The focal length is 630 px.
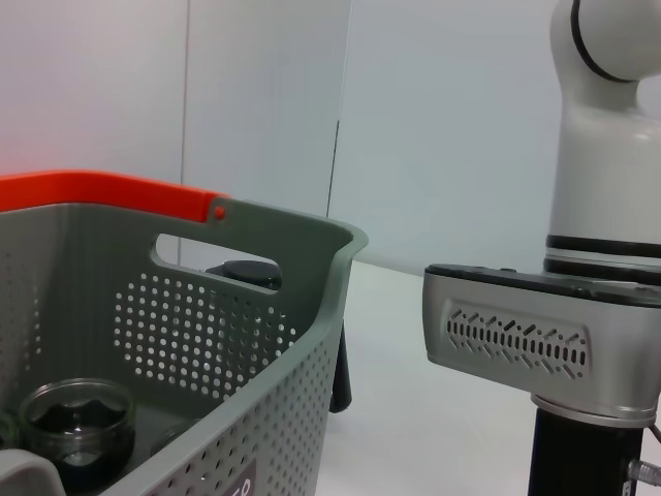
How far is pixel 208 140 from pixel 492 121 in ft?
1.34

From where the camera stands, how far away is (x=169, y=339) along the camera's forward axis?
19.32 inches

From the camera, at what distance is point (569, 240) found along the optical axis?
32.0cm

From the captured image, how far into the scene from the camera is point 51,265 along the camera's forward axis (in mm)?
473

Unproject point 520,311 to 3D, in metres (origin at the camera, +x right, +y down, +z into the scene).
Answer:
(0.089, 0.027, 0.285)

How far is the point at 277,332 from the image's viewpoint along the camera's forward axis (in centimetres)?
45.3

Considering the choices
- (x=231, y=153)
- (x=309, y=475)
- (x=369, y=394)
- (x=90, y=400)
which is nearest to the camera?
(x=309, y=475)

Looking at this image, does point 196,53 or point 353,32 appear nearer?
point 196,53

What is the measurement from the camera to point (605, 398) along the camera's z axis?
0.884 feet

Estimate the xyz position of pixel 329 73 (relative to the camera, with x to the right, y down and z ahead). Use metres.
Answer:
(0.009, -0.254, 0.894)

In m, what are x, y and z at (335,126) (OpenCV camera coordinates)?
(0.017, -0.191, 0.952)

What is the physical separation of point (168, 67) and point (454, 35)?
0.44 m

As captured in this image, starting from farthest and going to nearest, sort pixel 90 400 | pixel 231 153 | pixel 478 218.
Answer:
pixel 478 218
pixel 231 153
pixel 90 400

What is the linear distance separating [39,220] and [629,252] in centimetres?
38.3

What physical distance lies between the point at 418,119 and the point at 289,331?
21.36 inches

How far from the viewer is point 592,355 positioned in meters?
0.27

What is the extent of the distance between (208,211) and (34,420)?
18.6 cm

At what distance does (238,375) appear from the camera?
47.5cm

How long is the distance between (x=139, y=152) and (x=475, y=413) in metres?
0.39

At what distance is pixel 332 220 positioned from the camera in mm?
420

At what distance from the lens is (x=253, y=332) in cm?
46.3
